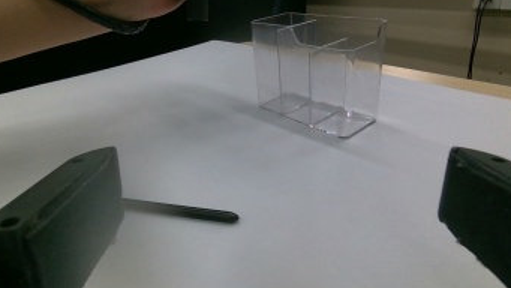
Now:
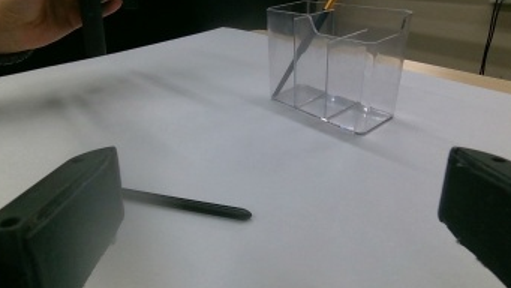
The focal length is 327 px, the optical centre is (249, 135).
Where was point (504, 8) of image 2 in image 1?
[486, 13]
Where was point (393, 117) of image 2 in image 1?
[375, 121]
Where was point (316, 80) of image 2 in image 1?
[301, 87]
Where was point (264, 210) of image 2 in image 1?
[251, 213]
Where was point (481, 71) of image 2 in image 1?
[469, 75]
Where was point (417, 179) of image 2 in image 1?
[397, 178]
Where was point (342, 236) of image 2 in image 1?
[326, 233]
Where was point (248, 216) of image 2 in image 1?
[235, 219]
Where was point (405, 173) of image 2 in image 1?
[386, 172]
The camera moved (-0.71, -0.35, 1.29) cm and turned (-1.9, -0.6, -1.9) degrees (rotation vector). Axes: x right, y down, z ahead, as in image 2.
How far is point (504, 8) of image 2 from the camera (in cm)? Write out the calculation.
Match in image 1: (486, 13)
Lens distortion: small
With the camera's turn undone = (486, 13) rotated by (1.9, 0.6, 1.9) degrees = (499, 8)
Parallax in x = 499 − 504 = -5 px, too small to triangulate
Depth by eye ≈ 120.5 cm
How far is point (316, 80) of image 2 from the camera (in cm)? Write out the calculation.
Match in image 1: (301, 87)
Lens distortion: small
With the camera's turn undone = (301, 87) rotated by (1.9, 0.6, 1.9) degrees = (307, 78)
Parallax in x = 307 − 316 = -9 px, too small to triangulate
Depth by eye ≈ 31.3 cm
